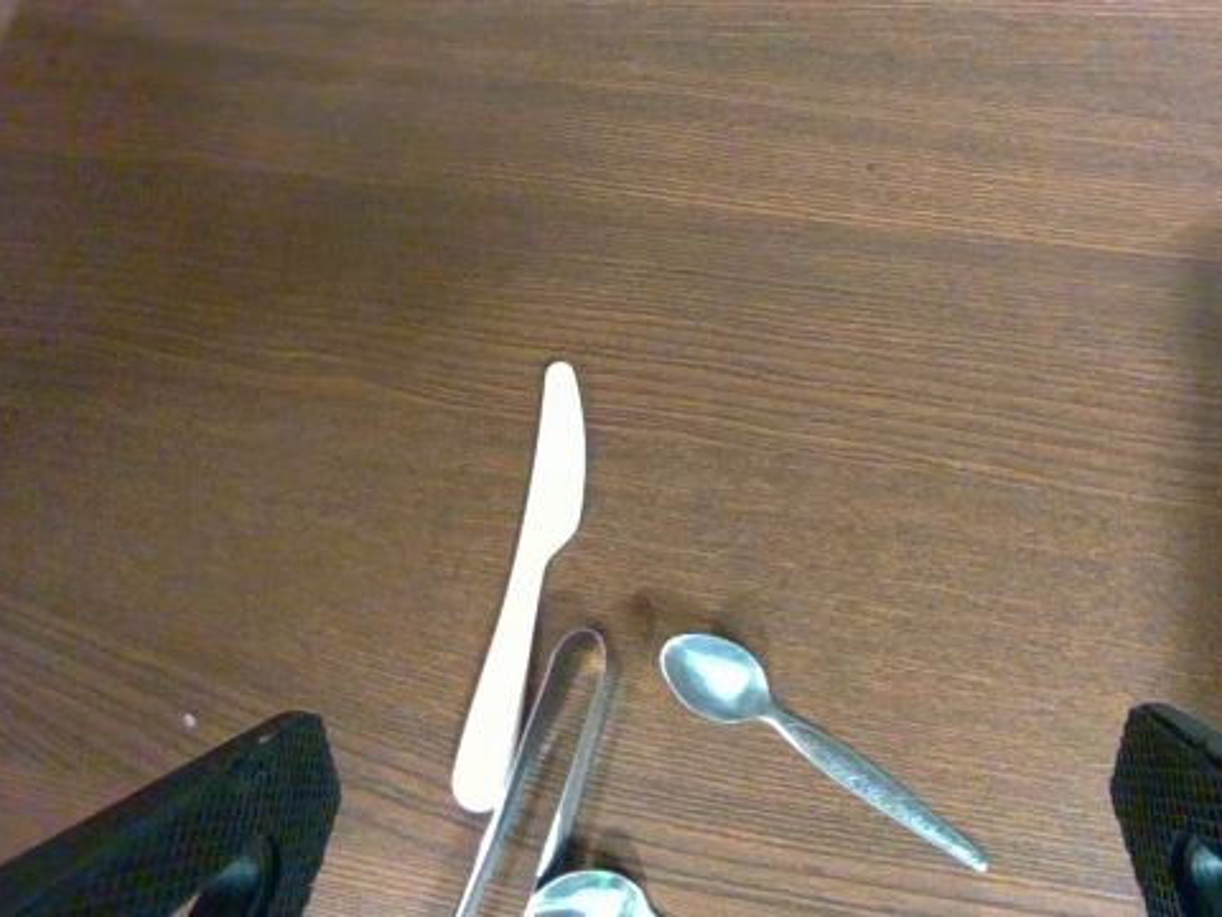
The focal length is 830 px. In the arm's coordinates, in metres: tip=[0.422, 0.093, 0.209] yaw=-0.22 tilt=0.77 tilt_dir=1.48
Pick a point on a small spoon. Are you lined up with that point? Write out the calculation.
Small spoon: pixel (790, 727)
Going straight down, the gripper lands at: (802, 729)
Error right in the image ≈ -0.004 m
Error up in the image ≈ 0.001 m
Image right, in the arm's axes = (cos(yaw), sin(yaw)) = (cos(-0.22), sin(-0.22)) = (0.976, -0.218)
Image up, in the arm's axes = (-sin(yaw), cos(yaw)) = (0.218, 0.976)
Move = error right · image right + error up · image up = -0.004 · (0.976, -0.218) + 0.001 · (0.218, 0.976) = (-0.004, 0.002) m
Target = tip + move = (0.422, 0.093) + (-0.004, 0.002) = (0.418, 0.095) m
Distance to move = √((-0.004)² + 0.002²) = 0.004 m
Lined up (within 0.02 m)? 0.004 < 0.02, so yes
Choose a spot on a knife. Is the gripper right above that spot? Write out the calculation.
Knife: pixel (525, 587)
Going straight down, the gripper lands at: (802, 729)
Error right in the image ≈ -0.109 m
Error up in the image ≈ 0.052 m
Image right, in the arm's axes = (cos(yaw), sin(yaw)) = (cos(-0.22), sin(-0.22)) = (0.976, -0.218)
Image up, in the arm's axes = (-sin(yaw), cos(yaw)) = (0.218, 0.976)
Move = error right · image right + error up · image up = -0.109 · (0.976, -0.218) + 0.052 · (0.218, 0.976) = (-0.095, 0.075) m
Target = tip + move = (0.422, 0.093) + (-0.095, 0.075) = (0.327, 0.168) m
Distance to move = √((-0.095)² + 0.075²) = 0.121 m
Lined up (within 0.02 m)? 0.121 ≥ 0.02, so no
